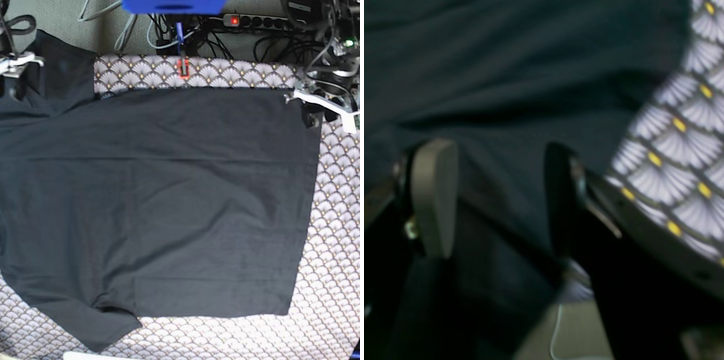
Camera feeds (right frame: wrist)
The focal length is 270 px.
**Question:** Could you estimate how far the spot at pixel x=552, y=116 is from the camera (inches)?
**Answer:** 6.5 in

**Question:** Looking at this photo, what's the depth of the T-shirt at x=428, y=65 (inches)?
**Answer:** 6.7 in

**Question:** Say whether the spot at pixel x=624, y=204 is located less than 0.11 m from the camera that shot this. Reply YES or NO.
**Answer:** YES

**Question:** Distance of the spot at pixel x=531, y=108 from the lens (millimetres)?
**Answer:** 165 mm

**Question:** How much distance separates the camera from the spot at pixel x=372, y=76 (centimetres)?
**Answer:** 16.8 cm

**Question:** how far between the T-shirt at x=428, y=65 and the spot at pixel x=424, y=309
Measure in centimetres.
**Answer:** 14.8 cm

